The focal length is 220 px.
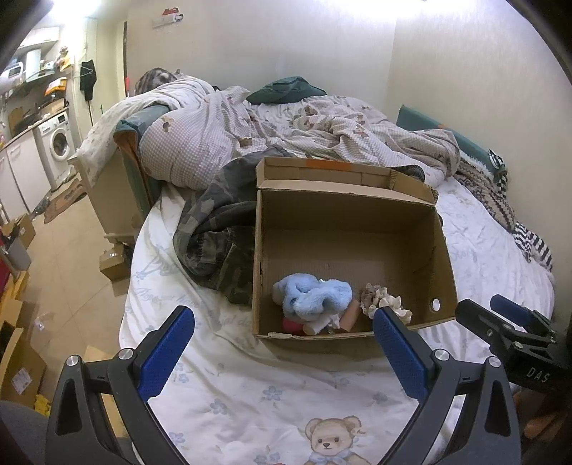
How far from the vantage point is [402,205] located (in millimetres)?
304

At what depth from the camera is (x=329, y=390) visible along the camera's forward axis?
0.781 feet

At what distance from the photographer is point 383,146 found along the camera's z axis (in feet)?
1.828

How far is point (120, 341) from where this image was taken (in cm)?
24.8

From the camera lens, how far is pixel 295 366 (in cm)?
25.9

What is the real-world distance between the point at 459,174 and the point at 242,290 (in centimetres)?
115.7

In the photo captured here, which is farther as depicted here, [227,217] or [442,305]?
[227,217]

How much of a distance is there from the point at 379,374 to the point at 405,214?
254 mm

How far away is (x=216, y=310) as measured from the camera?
312 mm

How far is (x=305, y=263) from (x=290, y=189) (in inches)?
5.02

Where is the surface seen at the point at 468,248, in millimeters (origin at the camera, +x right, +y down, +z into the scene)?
(518, 15, 457)

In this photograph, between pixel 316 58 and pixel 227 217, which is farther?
pixel 316 58

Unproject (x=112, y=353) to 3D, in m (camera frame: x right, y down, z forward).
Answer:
(-0.713, 0.455, 0.621)

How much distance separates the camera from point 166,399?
7.89 inches

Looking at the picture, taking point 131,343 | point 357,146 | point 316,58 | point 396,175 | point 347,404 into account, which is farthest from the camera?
point 316,58

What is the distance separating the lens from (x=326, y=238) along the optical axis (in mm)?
376

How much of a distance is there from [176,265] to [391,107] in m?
1.927
